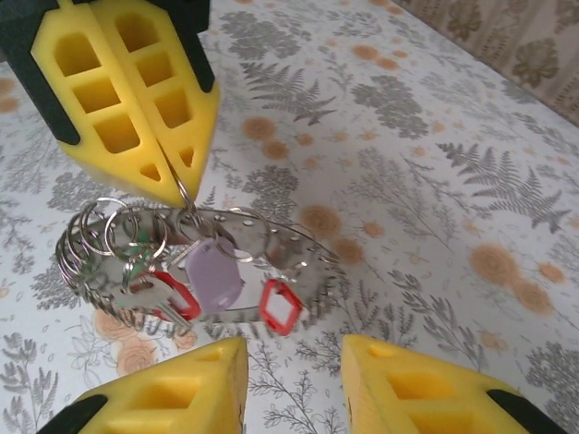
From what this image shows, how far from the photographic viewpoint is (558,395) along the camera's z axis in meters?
0.280

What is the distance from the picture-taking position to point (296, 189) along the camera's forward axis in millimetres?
381

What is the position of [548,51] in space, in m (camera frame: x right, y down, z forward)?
(0.367, -0.235, 0.503)

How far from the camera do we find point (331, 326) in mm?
300

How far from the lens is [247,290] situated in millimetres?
313

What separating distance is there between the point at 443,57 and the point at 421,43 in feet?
0.150

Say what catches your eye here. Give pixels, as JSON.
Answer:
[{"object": "keyring", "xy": [286, 241]}, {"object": "keys", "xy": [174, 298]}, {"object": "purple tag", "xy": [213, 271]}]

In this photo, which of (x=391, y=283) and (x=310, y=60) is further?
(x=310, y=60)

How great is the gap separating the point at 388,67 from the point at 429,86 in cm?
6.6

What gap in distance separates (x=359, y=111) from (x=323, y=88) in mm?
62

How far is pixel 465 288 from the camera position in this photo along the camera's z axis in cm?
32.8

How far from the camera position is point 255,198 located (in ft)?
1.217

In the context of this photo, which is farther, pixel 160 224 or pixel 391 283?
pixel 391 283

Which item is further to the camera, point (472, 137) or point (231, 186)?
point (472, 137)

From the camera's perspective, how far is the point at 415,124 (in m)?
0.456

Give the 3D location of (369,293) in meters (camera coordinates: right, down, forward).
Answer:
(0.071, 0.067, 0.319)

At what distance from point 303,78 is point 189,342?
37.3 cm

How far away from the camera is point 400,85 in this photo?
502 millimetres
